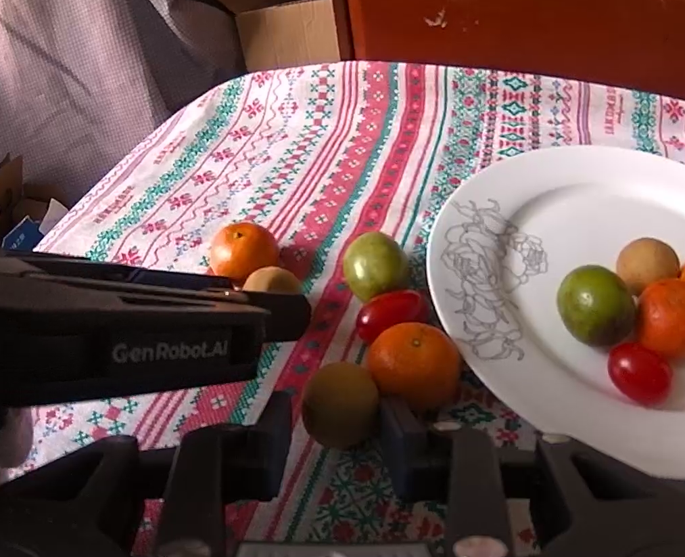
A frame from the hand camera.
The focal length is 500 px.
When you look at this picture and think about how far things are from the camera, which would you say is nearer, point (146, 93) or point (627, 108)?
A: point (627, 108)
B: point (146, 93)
A: point (627, 108)

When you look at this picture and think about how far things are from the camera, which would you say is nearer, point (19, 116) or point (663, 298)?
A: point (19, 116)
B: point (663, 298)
B: point (663, 298)

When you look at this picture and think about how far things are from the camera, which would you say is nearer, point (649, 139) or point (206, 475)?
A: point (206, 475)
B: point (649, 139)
A: point (206, 475)

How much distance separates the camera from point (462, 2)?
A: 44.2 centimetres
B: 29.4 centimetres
B: 29.4 centimetres

